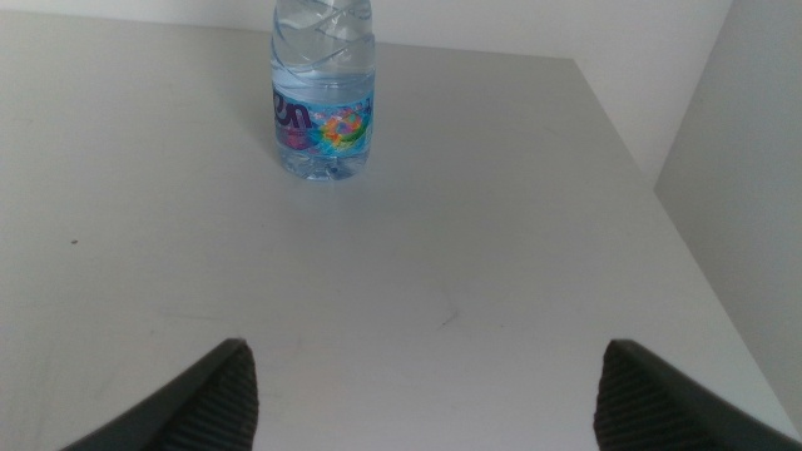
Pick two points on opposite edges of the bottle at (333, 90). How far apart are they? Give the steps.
Physical size ≈ 6.3 cm
Opposite edges: (272, 90), (374, 90)
Apparent size = 374 − 272 = 102 px
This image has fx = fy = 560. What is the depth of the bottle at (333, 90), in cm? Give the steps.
Depth = focal length × physical size ÷ apparent size = 560 × 6.3 ÷ 102 = 34.6 cm
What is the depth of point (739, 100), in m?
0.538
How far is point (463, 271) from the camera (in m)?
0.325
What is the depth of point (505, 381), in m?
0.264
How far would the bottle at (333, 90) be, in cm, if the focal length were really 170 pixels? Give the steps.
Depth = focal length × physical size ÷ apparent size = 170 × 6.3 ÷ 102 = 10.5 cm
